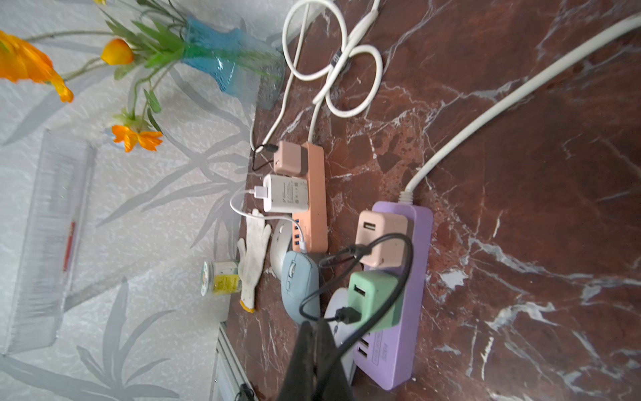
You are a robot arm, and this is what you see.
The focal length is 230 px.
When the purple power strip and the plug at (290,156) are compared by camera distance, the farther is the plug.
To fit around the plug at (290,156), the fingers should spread 5.0 centimeters.
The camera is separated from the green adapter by 17.4 centimeters.
